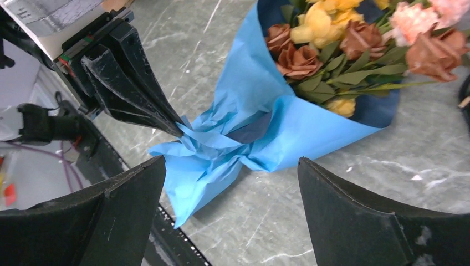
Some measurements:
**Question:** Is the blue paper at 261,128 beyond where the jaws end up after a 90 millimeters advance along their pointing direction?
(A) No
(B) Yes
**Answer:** B

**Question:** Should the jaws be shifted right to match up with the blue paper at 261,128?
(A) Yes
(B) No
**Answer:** A

